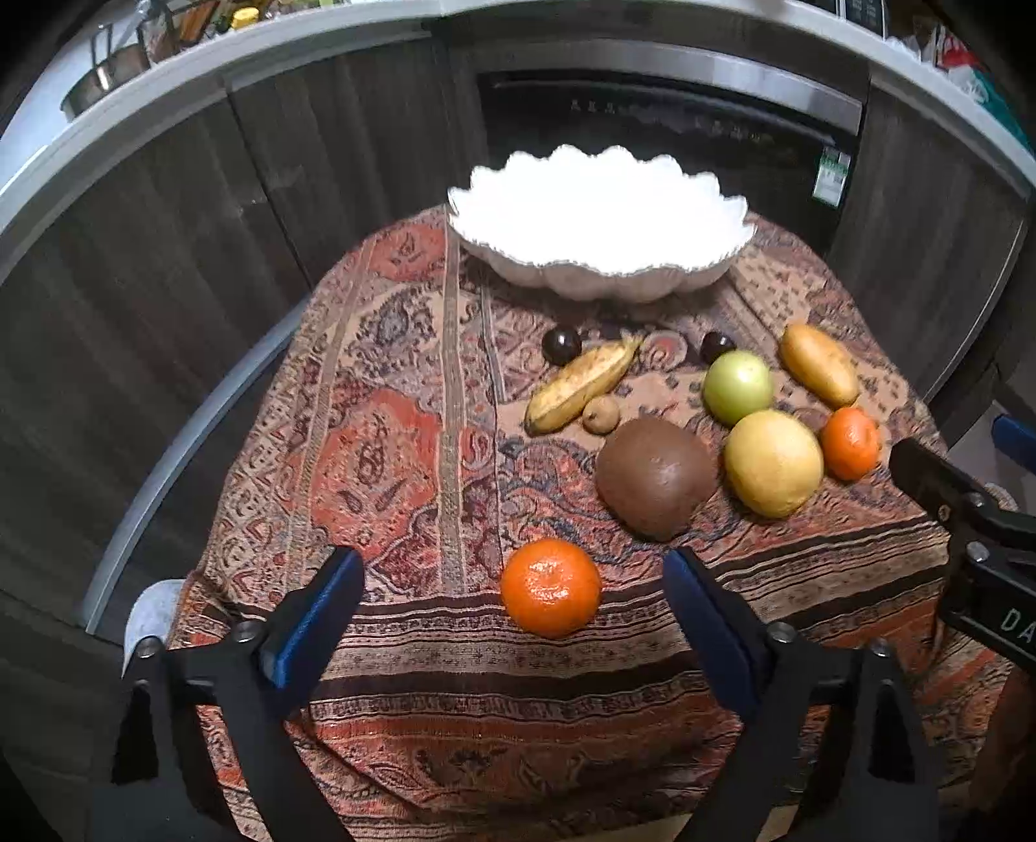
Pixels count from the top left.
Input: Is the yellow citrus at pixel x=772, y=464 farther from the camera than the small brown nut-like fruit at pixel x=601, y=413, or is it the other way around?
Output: The small brown nut-like fruit
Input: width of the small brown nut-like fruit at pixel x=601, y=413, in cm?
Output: 2.4 cm
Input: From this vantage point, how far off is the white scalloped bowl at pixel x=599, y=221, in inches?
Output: 15.1 in
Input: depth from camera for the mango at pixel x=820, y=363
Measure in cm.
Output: 22.2 cm
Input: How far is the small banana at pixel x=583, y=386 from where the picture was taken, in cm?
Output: 24.0 cm
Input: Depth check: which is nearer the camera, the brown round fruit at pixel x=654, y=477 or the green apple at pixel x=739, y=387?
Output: The brown round fruit
